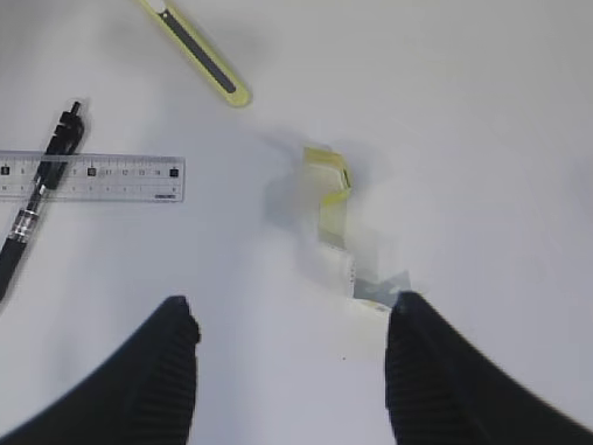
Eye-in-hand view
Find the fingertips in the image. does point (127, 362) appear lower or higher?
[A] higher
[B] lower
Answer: [B] lower
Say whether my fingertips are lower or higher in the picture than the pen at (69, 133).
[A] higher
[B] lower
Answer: [B] lower
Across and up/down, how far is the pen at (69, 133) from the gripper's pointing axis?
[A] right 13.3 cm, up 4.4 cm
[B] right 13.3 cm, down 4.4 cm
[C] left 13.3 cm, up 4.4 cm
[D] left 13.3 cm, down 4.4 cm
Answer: [D] left 13.3 cm, down 4.4 cm
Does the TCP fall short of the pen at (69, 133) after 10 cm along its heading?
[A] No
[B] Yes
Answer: [B] Yes
